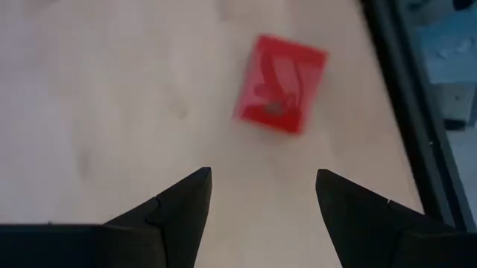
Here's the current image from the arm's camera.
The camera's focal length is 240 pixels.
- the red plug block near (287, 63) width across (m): 0.04
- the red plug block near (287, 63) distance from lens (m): 0.15
